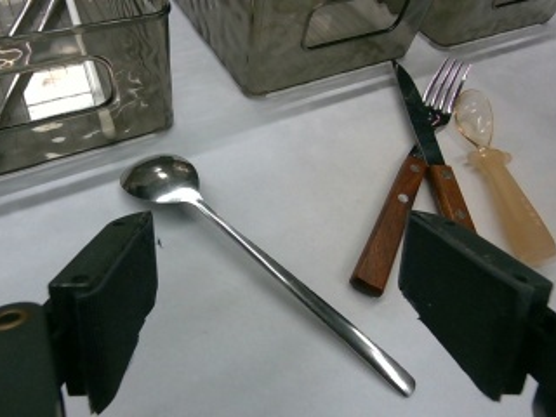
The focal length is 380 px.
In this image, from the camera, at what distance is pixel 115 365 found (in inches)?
2.75

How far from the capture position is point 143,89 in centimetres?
19.7

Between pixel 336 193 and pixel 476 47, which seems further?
pixel 476 47

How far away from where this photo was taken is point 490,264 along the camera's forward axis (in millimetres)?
75

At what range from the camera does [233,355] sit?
164 millimetres

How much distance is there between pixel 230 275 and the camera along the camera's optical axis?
185mm

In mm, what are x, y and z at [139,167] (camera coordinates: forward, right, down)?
(203, -77, -23)

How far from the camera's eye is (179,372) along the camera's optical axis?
0.156 meters

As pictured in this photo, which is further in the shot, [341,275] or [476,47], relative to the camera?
[476,47]

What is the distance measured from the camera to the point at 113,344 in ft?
0.226

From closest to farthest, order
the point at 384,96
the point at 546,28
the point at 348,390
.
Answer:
the point at 348,390
the point at 384,96
the point at 546,28

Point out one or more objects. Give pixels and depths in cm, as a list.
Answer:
- steel spoon (162, 179): 19.7 cm
- wood-handled knife (414, 122): 26.0 cm
- amber plastic spoon (501, 185): 23.3 cm
- wood-handled fork (445, 82): 29.2 cm

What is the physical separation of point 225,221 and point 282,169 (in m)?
0.054

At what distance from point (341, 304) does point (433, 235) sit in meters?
0.106

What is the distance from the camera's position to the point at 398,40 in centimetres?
29.2

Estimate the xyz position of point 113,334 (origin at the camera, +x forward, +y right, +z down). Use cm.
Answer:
(6.9, -3.1, 2.4)

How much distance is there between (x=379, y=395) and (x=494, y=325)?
4.29 inches

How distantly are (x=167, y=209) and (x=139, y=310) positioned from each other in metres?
0.121
